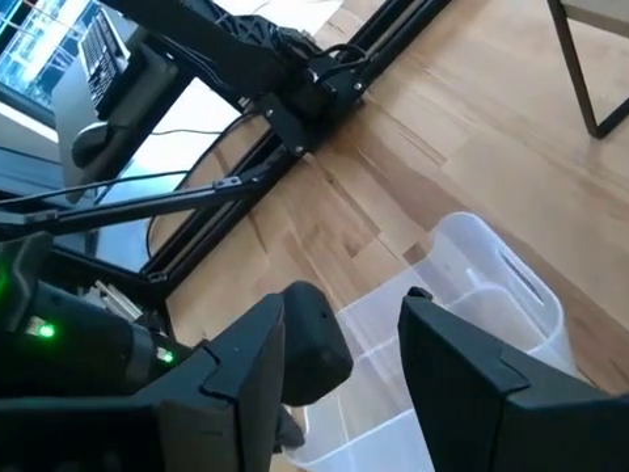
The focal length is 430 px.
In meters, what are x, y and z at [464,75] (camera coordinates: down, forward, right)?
(-0.178, 0.476, 0.166)

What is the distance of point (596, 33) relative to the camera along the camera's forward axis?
1.324ft

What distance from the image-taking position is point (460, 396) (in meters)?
0.073

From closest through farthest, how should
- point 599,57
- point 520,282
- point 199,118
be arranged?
1. point 520,282
2. point 599,57
3. point 199,118

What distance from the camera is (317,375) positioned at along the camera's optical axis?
0.204 metres

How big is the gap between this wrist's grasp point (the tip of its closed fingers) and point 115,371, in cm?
10.3

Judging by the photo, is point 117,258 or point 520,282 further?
point 117,258

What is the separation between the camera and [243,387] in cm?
6.1

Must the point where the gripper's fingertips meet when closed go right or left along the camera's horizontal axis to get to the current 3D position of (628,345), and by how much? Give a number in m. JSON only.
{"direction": "right", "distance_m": 0.212}

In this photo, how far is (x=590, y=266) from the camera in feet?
1.096

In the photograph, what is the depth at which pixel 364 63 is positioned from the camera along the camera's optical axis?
21.57 inches

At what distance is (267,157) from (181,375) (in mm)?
572

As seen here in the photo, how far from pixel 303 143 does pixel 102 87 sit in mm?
594

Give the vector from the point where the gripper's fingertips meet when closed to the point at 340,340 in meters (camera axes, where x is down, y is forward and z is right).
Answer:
(0.032, 0.101, 0.005)

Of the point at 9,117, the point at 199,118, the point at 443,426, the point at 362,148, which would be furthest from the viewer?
the point at 9,117

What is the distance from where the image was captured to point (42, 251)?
16.4cm

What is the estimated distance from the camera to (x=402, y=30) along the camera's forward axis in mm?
543

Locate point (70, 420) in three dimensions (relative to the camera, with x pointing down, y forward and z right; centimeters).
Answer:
(1.5, 3.4, -2.0)

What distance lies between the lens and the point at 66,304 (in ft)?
0.510

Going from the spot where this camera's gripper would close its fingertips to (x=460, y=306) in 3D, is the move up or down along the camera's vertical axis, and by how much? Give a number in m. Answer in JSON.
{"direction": "down", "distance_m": 0.043}

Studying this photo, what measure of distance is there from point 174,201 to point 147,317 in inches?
7.14

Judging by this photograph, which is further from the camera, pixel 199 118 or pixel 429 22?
pixel 199 118

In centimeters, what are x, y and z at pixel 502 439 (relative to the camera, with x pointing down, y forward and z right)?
(3.0, 6.2, 2.7)

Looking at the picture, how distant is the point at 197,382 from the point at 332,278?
415 mm

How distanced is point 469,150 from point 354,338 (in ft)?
0.733

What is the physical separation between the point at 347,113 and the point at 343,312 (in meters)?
0.264

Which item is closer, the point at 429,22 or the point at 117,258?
the point at 429,22
